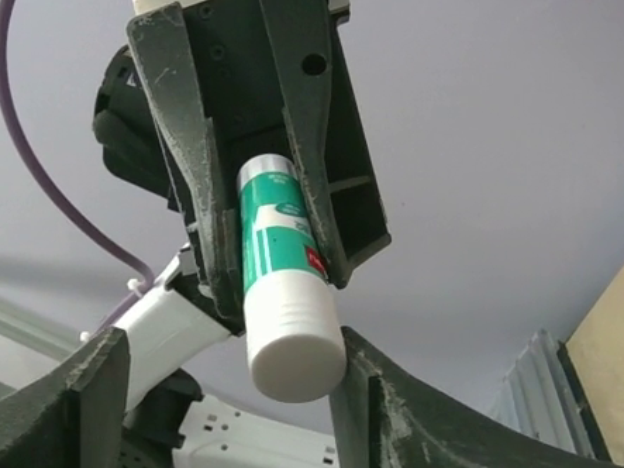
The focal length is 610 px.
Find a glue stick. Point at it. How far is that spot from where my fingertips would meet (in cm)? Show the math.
Where the fingertips would meet: pixel (226, 382), depth ≈ 14.8 cm
Glue stick: pixel (290, 317), depth ≈ 12.2 cm
Forward = object depth - fingertip depth = 12.2 - 14.8 = -2.6 cm
Right of the fingertips ≈ 1.3 cm
Down from the fingertips ≈ -1.7 cm
Distance = √(forward² + right² + down²) = √((-2.6)² + 1.3² + (-1.7)²) = 3.4 cm
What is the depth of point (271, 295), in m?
0.130
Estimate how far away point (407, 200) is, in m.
0.686
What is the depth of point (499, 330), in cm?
73.0
